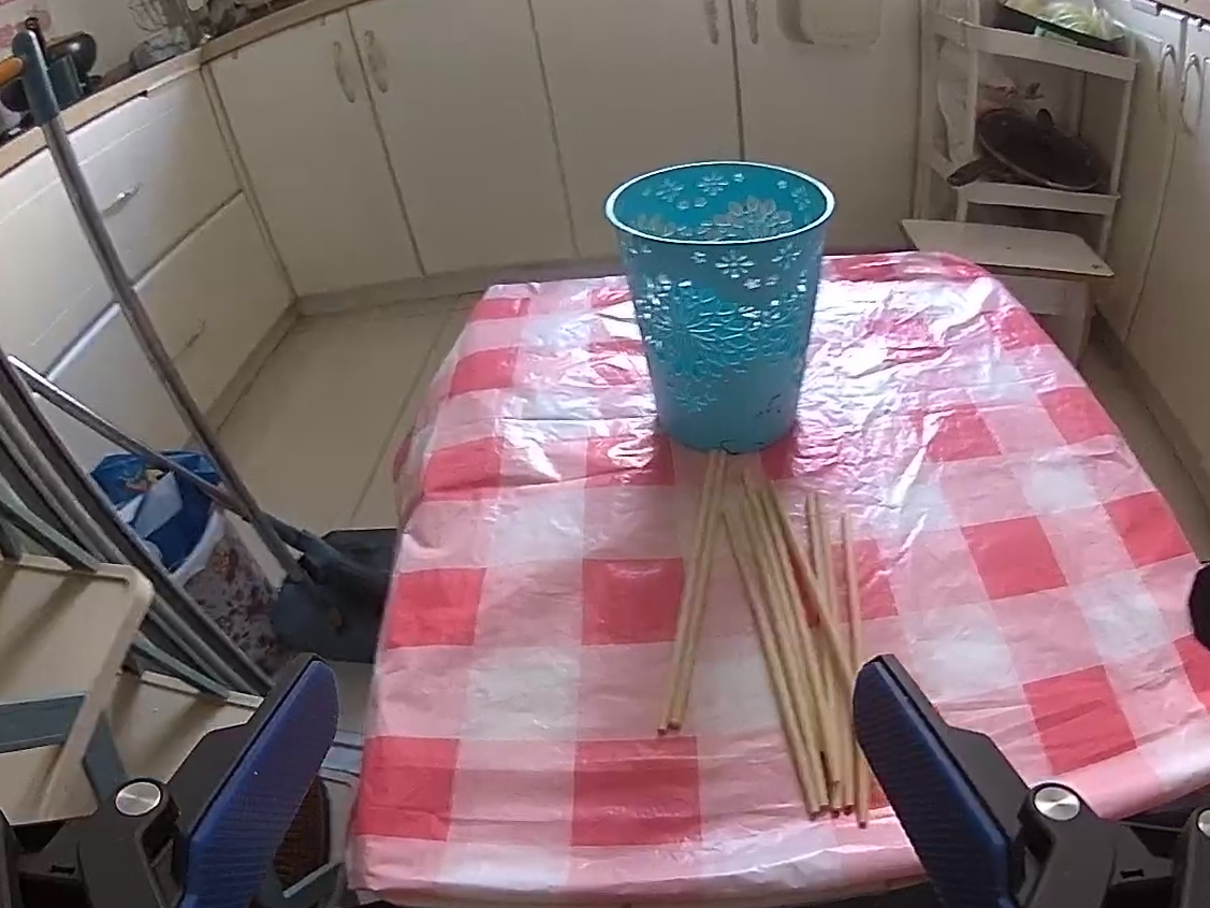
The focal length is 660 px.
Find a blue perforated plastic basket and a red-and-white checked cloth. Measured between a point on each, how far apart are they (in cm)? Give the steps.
Blue perforated plastic basket: pixel (752, 323), depth ~ 35.1 cm
Red-and-white checked cloth: pixel (1025, 566), depth ~ 32.4 cm
Gap in the image plane ~ 21.4 cm
Depth gap = 35.1 - 32.4 = 2.7 cm
Straight-line distance = sqrt(gap in the image plane**2 + depth gap**2) = sqrt(21.4**2 + 2.7**2) = 21.6 cm
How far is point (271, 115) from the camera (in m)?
1.185
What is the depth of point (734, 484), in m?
0.410
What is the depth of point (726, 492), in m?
0.406
